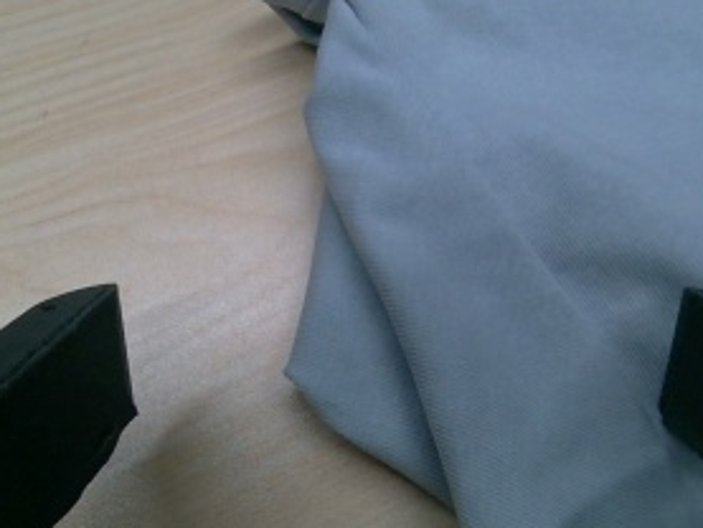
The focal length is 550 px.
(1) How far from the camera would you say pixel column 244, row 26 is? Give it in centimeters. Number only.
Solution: 15.7
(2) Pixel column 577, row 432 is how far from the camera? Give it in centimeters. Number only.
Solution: 8.6
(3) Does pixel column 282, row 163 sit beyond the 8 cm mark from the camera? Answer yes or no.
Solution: yes
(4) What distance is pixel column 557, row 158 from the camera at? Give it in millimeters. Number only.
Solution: 102
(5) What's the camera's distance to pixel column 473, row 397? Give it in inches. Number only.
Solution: 3.4
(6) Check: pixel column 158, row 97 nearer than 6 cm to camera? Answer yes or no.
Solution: no
